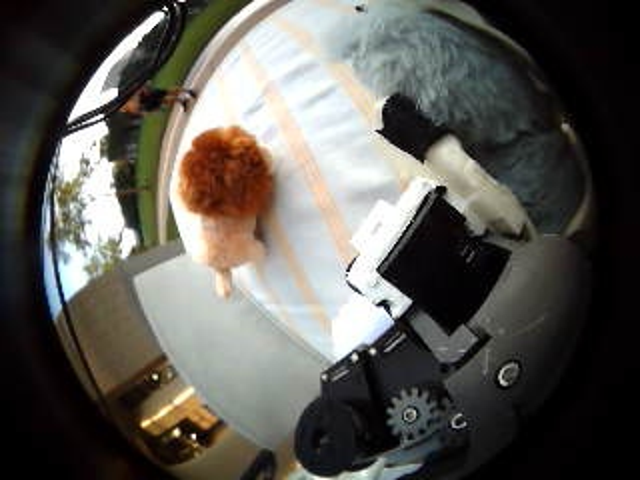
Ranking point (299, 343) and point (265, 109) by depth, the farther comes out as point (299, 343).
Relative to the camera, point (289, 255) is deeper than point (365, 133) by 0.068 metres.
The distance from point (289, 255) to point (299, 121) is 0.131 metres.
In camera coordinates, point (287, 181) has a depth of 0.135 metres.
